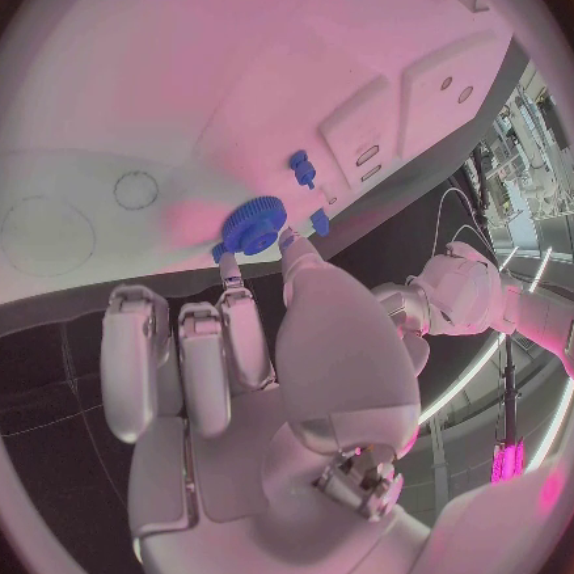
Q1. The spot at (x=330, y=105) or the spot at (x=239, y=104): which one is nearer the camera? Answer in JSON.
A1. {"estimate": "spot at (x=239, y=104)"}

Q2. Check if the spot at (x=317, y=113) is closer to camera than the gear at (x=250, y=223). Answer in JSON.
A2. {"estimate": true}

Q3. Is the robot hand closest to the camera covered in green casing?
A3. No, its casing is pale, looking white or grey with a pinkish tint.

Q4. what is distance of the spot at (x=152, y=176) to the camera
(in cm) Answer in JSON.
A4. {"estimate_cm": 6.6}

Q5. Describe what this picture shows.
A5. A pale robot hand reaches toward blue plastic parts on a light tabletop, with another robot arm or hand to the right and an indoor space with strip lights beyond.

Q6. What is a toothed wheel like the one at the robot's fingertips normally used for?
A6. Transmitting rotation between machine parts

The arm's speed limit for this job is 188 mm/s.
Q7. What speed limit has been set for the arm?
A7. The arm's speed limit is 188 mm/s.

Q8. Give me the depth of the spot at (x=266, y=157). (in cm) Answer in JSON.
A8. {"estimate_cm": 10.0}

